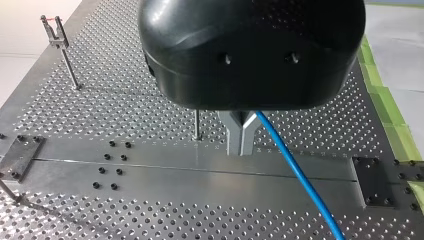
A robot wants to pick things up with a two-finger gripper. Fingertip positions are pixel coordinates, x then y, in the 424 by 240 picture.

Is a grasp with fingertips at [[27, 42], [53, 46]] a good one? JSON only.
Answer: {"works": false, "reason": "misses"}

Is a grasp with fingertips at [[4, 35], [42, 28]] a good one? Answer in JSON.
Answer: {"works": false, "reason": "finger_hits_object"}

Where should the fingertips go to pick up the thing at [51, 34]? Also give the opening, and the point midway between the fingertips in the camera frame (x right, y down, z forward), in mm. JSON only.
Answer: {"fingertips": [[41, 31], [68, 32]], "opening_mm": 52, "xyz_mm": [-302, -179, 578]}

